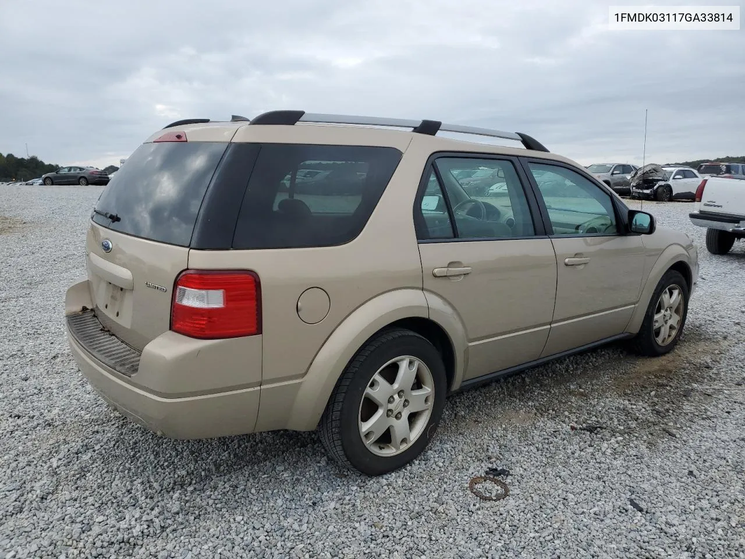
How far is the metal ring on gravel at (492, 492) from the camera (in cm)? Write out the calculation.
Opposite edges: (468, 486), (509, 491)
True size ≈ 20.6 cm
Size in pixels = √((509 − 468)² + (491 − 486)²) = 41 px
Focal length ≈ 570 px
Distance from the camera = focal length × true size ÷ size in pixels = 570 × 20.6 ÷ 41 = 286.4 cm
